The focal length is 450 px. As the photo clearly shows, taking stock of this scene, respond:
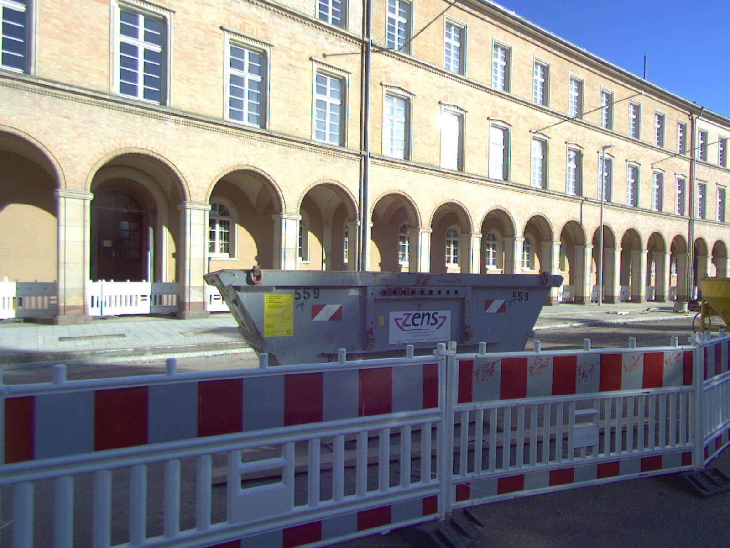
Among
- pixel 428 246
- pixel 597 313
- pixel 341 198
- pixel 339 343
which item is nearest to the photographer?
pixel 339 343

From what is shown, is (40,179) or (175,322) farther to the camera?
(40,179)

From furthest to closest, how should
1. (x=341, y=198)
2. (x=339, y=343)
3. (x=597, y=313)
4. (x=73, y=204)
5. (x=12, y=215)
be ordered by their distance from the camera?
(x=597, y=313), (x=341, y=198), (x=12, y=215), (x=73, y=204), (x=339, y=343)

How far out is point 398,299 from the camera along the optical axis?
14.2 ft

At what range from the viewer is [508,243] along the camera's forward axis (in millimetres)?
22409

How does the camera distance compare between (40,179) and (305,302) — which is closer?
(305,302)

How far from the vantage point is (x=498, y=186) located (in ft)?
70.8

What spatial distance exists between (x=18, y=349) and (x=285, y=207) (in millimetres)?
8718

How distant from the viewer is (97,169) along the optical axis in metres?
15.4

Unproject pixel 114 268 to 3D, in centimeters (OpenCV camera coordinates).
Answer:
(-952, -18, 1781)

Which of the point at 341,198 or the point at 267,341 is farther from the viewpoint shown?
the point at 341,198

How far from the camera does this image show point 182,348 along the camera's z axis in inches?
388

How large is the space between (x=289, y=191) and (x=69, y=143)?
6.21 metres

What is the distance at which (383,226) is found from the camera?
71.8 ft

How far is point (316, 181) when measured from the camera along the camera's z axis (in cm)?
1674

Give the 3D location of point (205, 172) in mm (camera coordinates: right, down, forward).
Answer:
(-4910, -3011, 14246)

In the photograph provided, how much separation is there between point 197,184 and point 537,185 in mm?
17235

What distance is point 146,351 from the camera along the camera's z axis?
9.49 m

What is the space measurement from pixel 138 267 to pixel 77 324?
6.69 m

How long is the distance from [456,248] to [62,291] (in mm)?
18070

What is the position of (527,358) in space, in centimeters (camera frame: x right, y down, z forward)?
(318, 158, 858)

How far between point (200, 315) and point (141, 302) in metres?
1.80

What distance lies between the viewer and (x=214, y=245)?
58.4ft
